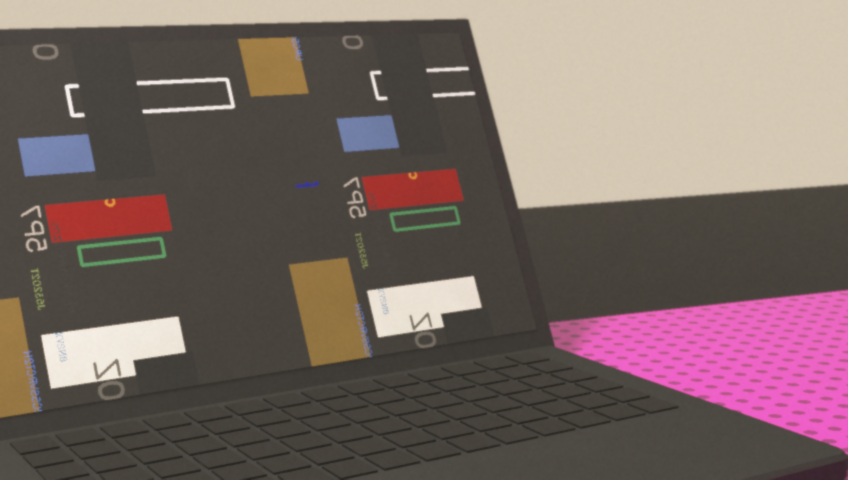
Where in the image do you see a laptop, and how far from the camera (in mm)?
(300,274), 660 mm

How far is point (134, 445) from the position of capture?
1.843 feet

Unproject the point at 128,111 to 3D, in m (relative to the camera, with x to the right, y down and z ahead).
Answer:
(-0.138, -0.060, 0.644)

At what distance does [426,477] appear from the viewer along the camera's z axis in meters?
0.525

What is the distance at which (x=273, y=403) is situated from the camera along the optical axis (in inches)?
24.29

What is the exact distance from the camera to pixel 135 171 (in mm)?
636

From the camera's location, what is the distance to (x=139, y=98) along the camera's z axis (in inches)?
25.52

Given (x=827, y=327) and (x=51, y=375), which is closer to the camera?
(x=51, y=375)

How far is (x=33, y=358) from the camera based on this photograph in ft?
1.930

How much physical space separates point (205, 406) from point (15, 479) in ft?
0.357

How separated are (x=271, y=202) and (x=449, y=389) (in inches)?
4.92

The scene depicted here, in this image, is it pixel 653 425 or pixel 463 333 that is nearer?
pixel 653 425

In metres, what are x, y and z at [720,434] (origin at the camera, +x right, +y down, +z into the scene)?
(0.123, 0.081, 0.572)

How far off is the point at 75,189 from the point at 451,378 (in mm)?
194

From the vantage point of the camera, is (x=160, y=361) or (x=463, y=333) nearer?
(x=160, y=361)

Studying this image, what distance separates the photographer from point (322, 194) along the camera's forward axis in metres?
0.679

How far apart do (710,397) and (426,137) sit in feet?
0.642

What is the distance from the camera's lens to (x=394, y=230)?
2.271ft
